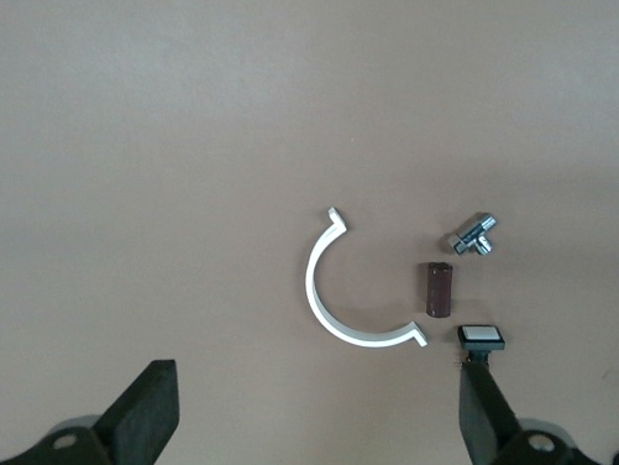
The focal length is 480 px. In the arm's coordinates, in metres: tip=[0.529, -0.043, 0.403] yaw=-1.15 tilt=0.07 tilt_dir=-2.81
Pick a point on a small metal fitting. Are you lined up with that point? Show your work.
Small metal fitting: pixel (470, 239)
Where the gripper would land: (342, 206)
Gap right in the image ≈ 0.148 m
Gap up in the image ≈ -0.039 m
Image right, in the arm's axes = (cos(yaw), sin(yaw)) = (cos(-1.15), sin(-1.15)) = (0.408, -0.913)
Image up, in the arm's axes = (-sin(yaw), cos(yaw)) = (0.913, 0.408)
Move = gap right × image right + gap up × image up = 0.148 × (0.408, -0.913) + (-0.039) × (0.913, 0.408) = (0.025, -0.151) m
New position = tip + move = (0.529, -0.043) + (0.025, -0.151) = (0.554, -0.194) m
Length of the move = √(0.025² + (-0.151)²) = 0.153 m
Lined up (within 0.02 m)? 0.153 ≥ 0.02, so no
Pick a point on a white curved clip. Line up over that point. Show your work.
White curved clip: pixel (365, 339)
Where the gripper would land: (342, 206)
Gap right in the image ≈ 0.024 m
Gap up in the image ≈ -0.161 m
Image right, in the arm's axes = (cos(yaw), sin(yaw)) = (cos(-1.15), sin(-1.15)) = (0.408, -0.913)
Image up, in the arm's axes = (-sin(yaw), cos(yaw)) = (0.913, 0.408)
Move = gap right × image right + gap up × image up = 0.024 × (0.408, -0.913) + (-0.161) × (0.913, 0.408) = (-0.137, -0.088) m
New position = tip + move = (0.529, -0.043) + (-0.137, -0.088) = (0.392, -0.131) m
Length of the move = √((-0.137)² + (-0.088)²) = 0.163 m
Already lined up (within 0.02 m)? 0.163 ≥ 0.02, so no
